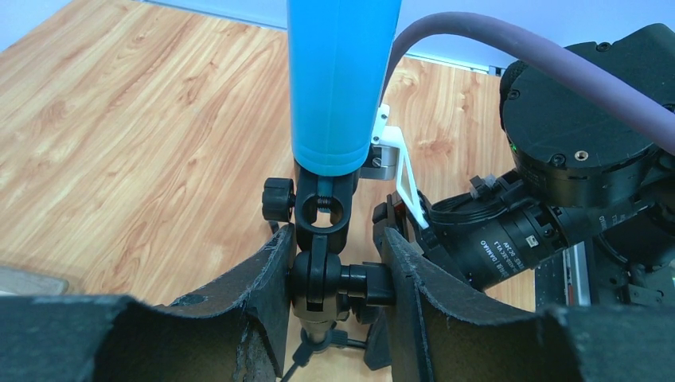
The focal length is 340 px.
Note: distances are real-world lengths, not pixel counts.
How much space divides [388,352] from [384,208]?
108 mm

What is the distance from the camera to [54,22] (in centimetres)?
50.1

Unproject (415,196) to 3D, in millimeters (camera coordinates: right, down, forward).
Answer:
(42, 2, 204)

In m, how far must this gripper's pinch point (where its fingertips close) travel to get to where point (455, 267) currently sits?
0.078

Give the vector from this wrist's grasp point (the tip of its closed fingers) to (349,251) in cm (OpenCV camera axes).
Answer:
(0.6, 3.8, 18.0)

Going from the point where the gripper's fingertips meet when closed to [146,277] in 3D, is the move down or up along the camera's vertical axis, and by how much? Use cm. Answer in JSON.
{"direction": "down", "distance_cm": 5.8}

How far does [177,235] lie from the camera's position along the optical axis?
33.1 centimetres

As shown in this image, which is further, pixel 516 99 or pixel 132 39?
pixel 132 39

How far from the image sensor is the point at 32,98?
41.9cm

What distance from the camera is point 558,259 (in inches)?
13.87

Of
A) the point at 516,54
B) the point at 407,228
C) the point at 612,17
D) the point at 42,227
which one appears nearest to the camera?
the point at 516,54

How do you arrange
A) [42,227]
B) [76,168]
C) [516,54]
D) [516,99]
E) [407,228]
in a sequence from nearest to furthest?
[516,54], [516,99], [407,228], [42,227], [76,168]

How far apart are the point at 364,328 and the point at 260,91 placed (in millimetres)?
314

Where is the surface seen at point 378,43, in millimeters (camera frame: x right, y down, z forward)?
(10, -45, 101)

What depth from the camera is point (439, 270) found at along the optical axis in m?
0.098

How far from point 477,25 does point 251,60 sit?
43.1 centimetres

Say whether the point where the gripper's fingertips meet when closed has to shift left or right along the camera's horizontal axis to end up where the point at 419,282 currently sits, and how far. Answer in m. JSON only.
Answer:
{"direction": "right", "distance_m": 0.021}

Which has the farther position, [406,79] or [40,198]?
[406,79]

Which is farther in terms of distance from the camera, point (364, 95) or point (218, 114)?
point (218, 114)

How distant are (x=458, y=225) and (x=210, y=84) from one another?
37.9cm

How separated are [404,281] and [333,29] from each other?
0.072 m

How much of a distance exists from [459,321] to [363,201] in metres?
0.307

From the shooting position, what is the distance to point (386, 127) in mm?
210

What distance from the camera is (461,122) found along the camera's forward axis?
430 mm

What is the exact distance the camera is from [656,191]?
17.3 cm

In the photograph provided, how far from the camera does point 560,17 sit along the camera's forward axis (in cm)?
47.9

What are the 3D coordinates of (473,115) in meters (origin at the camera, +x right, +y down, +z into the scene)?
(0.165, -0.100, 0.437)
